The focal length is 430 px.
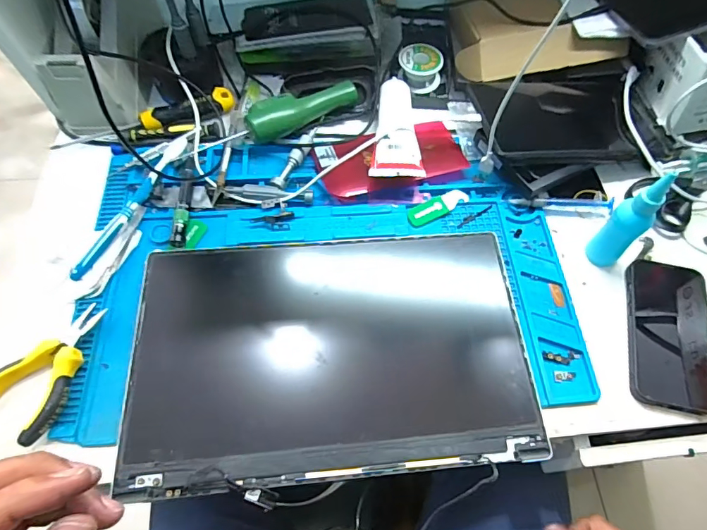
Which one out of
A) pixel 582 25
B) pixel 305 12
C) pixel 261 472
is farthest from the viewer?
pixel 305 12

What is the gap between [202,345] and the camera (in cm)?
117.5

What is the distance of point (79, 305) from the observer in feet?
1.384

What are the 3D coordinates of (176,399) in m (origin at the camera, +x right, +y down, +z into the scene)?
(-0.462, 0.359, 1.137)

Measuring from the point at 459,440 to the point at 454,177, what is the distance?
0.297 m

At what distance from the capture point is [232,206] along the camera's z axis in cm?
47.8

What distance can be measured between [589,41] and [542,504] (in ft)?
1.784

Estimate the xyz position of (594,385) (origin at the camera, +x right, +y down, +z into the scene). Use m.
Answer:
(0.221, 0.110, 0.367)

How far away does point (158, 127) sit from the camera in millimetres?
524

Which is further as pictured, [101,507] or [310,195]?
[310,195]

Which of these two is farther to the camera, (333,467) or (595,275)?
(595,275)

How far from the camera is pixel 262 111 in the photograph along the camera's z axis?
48.9 centimetres

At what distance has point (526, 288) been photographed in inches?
16.50

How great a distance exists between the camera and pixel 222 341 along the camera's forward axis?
1.189 m

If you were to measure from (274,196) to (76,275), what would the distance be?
206 mm

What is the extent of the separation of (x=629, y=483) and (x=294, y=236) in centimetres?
103.6

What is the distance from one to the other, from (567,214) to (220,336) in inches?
37.77

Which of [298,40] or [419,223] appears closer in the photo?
[419,223]

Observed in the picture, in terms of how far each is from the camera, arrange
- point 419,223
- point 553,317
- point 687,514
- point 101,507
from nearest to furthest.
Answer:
point 101,507
point 553,317
point 419,223
point 687,514

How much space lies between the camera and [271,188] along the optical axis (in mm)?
475

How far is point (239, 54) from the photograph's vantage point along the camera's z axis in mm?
558

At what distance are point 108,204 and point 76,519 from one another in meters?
0.360

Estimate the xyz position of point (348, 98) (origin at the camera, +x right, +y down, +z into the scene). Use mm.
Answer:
(-4, -198, 529)
